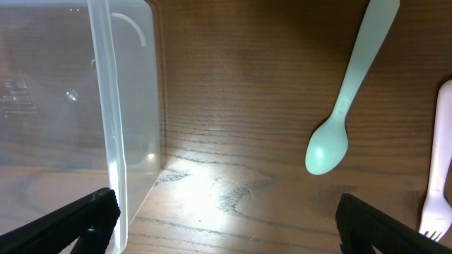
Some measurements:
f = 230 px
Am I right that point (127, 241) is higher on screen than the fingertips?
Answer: No.
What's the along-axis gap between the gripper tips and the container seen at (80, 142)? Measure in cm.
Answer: Something like 13.0 centimetres.
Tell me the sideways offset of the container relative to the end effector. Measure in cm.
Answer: 14.6 centimetres to the left, approximately.
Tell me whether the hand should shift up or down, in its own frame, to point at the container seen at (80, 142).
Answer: It's down.
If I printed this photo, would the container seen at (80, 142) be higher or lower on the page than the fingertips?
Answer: In the photo, the container seen at (80, 142) appears higher than the fingertips.
